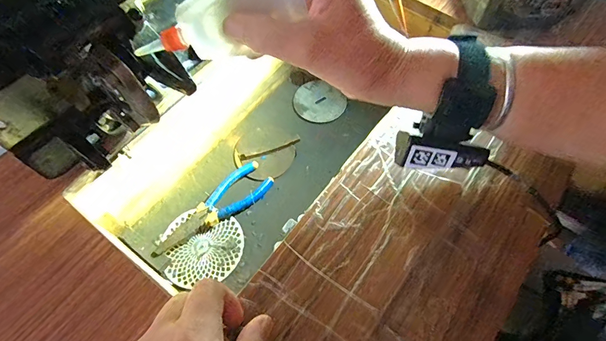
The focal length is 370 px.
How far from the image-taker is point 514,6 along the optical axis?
15.80 inches

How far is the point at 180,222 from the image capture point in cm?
53.0

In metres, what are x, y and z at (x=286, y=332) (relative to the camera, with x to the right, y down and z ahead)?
(-0.012, 0.120, 0.271)

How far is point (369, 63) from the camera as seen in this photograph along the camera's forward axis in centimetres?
24.7

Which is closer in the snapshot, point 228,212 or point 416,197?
point 416,197

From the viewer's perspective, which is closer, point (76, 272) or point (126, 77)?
point (126, 77)

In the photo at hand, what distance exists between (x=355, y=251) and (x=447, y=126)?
0.407 feet

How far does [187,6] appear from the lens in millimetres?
242

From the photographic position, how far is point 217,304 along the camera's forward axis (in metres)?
0.227

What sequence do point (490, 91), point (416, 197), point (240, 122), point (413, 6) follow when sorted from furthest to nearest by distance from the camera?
point (240, 122) → point (413, 6) → point (416, 197) → point (490, 91)

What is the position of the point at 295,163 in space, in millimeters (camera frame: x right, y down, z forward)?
(-11, -11, 567)

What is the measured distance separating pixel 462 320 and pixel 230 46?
0.884ft

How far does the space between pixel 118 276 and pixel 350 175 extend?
211 millimetres

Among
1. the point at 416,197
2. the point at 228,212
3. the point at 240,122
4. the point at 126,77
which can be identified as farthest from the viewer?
the point at 240,122

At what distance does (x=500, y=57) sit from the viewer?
0.261 m

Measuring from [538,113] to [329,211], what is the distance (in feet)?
0.576

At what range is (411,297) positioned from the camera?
11.17 inches

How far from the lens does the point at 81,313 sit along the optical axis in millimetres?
280

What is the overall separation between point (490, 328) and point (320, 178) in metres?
0.319

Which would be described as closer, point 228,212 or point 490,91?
point 490,91

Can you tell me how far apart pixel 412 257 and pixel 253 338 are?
14.2 centimetres

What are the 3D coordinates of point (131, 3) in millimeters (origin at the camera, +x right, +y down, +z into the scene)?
(-109, -106, 232)

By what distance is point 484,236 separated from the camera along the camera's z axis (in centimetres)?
31.0
